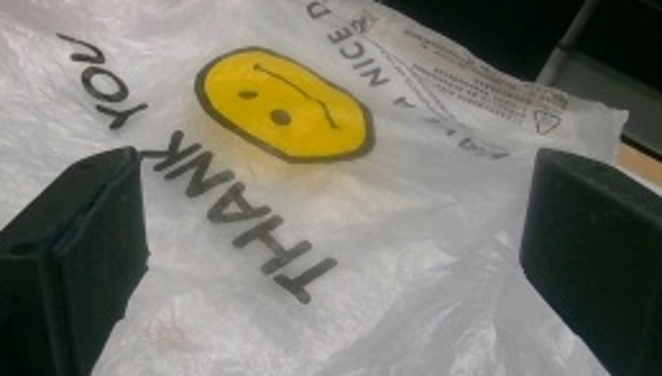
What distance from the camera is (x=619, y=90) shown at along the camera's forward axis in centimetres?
160.4

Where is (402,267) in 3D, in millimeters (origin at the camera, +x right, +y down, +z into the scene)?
(34, 38, 277)

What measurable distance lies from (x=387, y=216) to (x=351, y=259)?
0.045 m

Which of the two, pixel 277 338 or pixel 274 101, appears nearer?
pixel 277 338

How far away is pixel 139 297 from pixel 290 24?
0.769ft

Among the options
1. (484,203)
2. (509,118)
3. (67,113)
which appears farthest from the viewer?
(509,118)

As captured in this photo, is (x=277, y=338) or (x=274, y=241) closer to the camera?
(x=277, y=338)

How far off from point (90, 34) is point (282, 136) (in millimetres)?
161

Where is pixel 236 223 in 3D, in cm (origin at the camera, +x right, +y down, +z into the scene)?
(-4.6, 1.7, 26.7)

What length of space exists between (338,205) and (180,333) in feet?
0.383

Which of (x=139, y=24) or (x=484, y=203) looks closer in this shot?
(x=484, y=203)

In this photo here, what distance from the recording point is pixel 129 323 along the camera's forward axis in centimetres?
20.8

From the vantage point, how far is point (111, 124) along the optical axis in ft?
0.973

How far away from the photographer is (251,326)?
0.737 ft

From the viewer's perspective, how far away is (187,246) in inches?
9.70

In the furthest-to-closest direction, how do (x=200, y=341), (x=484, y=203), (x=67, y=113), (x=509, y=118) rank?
(x=509, y=118) → (x=484, y=203) → (x=67, y=113) → (x=200, y=341)

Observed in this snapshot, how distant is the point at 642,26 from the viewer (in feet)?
4.950

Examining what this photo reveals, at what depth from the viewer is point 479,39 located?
1878 millimetres

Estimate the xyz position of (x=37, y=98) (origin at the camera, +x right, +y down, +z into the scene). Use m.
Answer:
(-0.163, -0.050, 0.295)

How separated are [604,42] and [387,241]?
1.537 meters

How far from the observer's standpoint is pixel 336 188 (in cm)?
31.1

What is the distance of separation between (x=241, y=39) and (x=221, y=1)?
0.152ft

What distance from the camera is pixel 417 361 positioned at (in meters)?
0.236
